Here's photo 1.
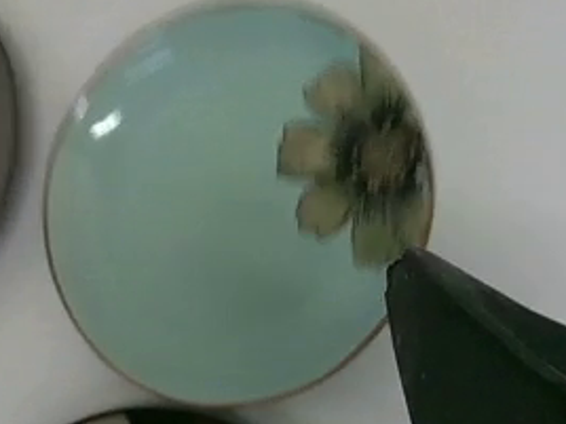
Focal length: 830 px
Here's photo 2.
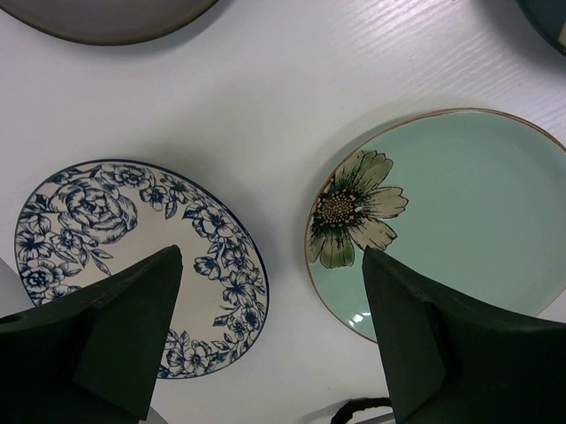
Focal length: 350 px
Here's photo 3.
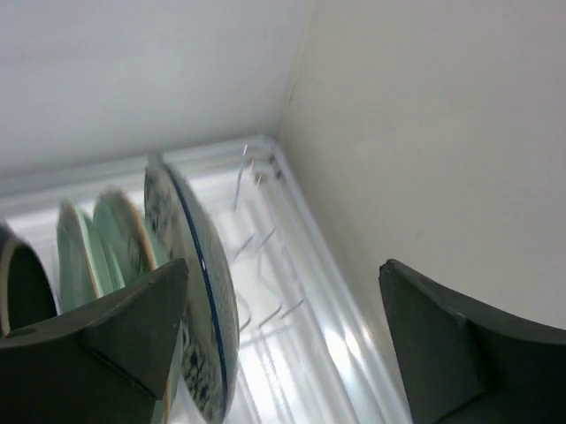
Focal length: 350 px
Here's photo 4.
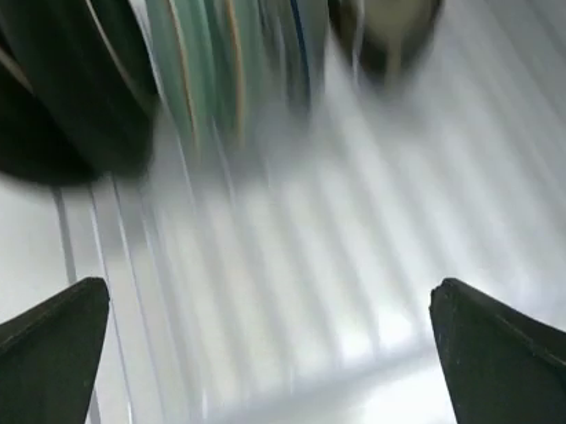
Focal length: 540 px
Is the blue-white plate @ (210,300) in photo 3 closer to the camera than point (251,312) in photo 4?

yes

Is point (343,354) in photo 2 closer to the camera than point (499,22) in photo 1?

yes

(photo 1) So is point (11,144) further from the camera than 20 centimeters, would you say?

yes

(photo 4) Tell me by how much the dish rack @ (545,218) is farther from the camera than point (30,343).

~24.3 centimeters

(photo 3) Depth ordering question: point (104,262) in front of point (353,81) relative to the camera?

yes

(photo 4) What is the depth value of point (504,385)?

~10.4 centimeters

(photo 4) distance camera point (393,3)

~31.6 centimeters

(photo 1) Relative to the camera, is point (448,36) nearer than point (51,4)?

yes

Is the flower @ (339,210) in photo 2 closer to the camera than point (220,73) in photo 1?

yes

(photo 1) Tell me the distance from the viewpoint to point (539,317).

~11.3 centimeters

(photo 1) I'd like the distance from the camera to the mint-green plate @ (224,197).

~42.2 centimeters

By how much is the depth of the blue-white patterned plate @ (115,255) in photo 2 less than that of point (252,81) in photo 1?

12.9 centimeters

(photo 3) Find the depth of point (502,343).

~6.6 centimeters

